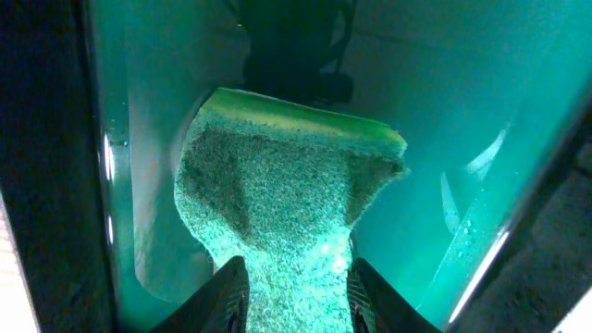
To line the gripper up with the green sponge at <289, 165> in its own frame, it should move 0.2 cm left and 3.2 cm up.
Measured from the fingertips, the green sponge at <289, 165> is 3.5 cm away.
